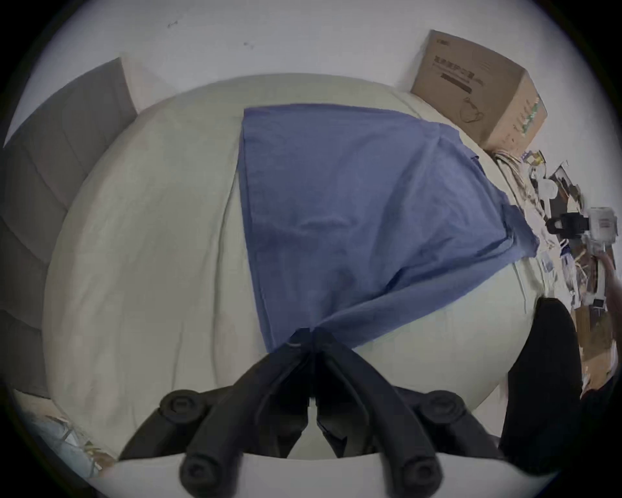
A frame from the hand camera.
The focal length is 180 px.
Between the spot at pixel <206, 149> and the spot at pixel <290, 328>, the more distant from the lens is the spot at pixel <206, 149>.
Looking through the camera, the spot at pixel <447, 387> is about 5.4in away.
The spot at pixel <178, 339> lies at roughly 5.1in from the camera.
